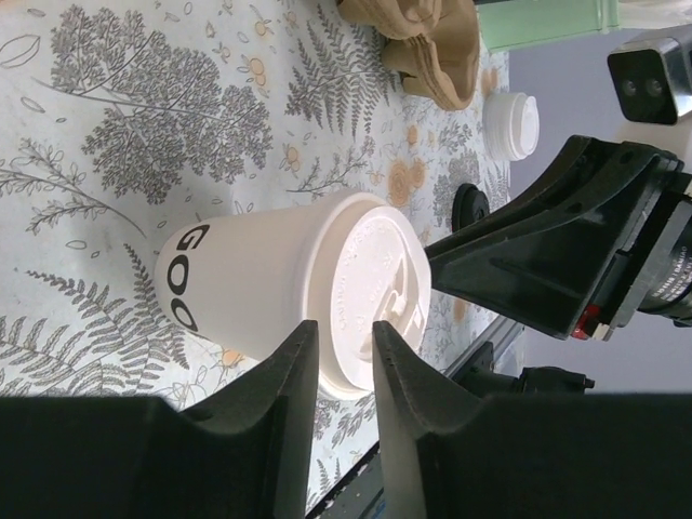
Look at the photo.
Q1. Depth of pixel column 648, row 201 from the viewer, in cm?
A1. Approx. 21.3 centimetres

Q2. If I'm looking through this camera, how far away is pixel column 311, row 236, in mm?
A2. Approx. 173 millimetres

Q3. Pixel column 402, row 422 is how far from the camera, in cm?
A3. Approx. 7.1 centimetres

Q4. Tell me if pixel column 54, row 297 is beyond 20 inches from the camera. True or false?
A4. False

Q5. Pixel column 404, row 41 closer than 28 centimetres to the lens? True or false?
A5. False

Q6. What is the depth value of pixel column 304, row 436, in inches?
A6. Approx. 4.0 inches

